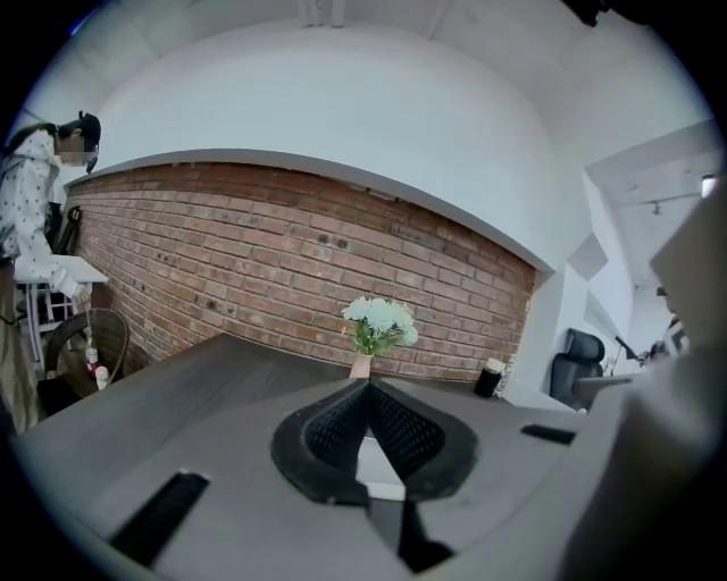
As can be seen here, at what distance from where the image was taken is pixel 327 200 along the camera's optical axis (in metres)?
0.59

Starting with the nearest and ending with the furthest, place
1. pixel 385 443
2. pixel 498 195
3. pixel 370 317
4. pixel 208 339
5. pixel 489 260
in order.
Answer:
pixel 385 443, pixel 370 317, pixel 208 339, pixel 498 195, pixel 489 260

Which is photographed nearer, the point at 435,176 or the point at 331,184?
the point at 435,176

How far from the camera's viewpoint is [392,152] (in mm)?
476

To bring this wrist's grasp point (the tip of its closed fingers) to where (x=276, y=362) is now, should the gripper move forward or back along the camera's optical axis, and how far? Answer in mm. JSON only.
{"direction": "forward", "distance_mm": 382}

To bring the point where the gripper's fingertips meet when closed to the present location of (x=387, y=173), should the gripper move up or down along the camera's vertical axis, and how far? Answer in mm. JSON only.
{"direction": "up", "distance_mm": 428}

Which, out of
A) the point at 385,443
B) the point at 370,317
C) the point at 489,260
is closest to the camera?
the point at 385,443

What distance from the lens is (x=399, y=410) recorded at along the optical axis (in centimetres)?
7.5

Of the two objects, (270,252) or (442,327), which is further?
(442,327)

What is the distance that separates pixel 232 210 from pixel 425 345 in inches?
37.47

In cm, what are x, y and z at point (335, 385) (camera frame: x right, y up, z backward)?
(-1.8, -5.8, -9.6)

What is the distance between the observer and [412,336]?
391mm

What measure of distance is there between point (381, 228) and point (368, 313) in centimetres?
38.0

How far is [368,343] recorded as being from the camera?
0.41m

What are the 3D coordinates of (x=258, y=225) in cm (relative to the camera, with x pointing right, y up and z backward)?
(-40.2, 24.8, -56.1)

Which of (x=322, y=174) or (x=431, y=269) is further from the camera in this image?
(x=431, y=269)

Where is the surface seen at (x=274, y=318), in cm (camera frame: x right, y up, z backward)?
(-33.4, -10.0, -58.2)

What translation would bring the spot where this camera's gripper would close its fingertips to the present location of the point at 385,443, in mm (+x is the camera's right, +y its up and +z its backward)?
(4, -37, 29)

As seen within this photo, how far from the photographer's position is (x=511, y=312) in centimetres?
72.8

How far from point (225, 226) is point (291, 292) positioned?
38.7cm

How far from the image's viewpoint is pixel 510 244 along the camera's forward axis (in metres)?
0.60

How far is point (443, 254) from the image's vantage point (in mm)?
660

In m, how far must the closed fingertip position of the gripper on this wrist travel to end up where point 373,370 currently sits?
0.58

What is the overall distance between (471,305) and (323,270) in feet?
2.11

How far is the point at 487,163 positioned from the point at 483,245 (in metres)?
0.36

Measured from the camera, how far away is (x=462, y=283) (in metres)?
0.68

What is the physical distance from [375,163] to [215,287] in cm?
73.4
